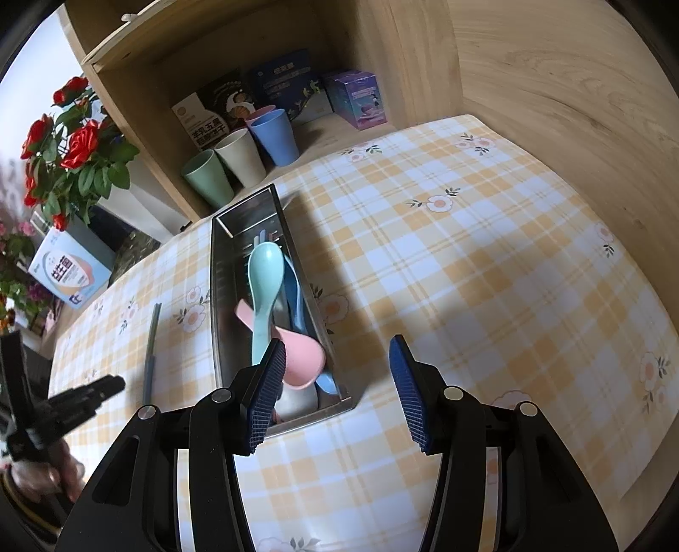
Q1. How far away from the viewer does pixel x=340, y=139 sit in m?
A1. It's roughly 0.473 m from the lens.

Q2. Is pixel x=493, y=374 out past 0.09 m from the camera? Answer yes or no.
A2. Yes.

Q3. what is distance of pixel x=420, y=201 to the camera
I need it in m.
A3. Approximately 0.279 m.

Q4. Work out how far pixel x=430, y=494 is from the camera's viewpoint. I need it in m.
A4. I'd estimate 0.125 m.

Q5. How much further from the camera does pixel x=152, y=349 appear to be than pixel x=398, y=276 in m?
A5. The gap is 0.043 m.

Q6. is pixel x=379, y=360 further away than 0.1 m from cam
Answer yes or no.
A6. Yes.

